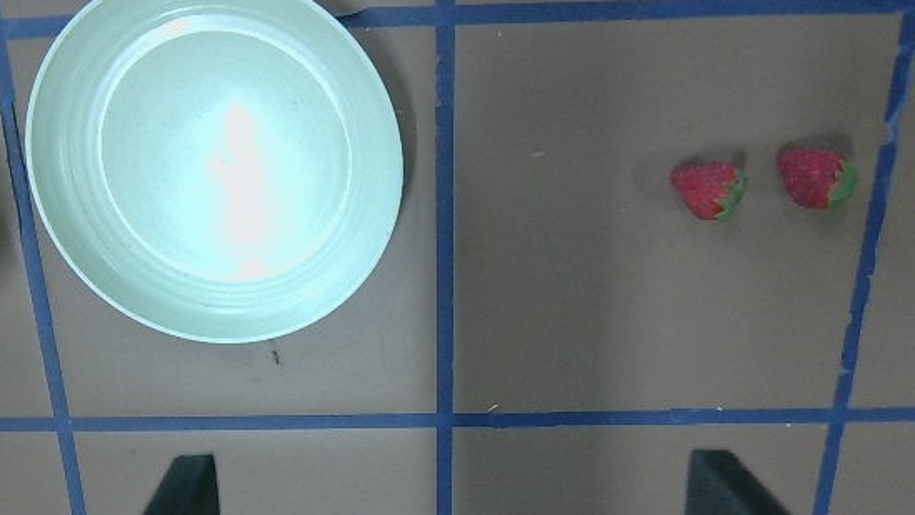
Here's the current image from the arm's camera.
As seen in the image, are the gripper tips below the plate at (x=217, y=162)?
yes
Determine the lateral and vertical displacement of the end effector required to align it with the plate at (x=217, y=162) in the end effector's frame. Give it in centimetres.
11.4 centimetres to the left, 4.5 centimetres up
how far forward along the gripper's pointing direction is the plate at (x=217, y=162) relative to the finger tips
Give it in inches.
10.9 inches
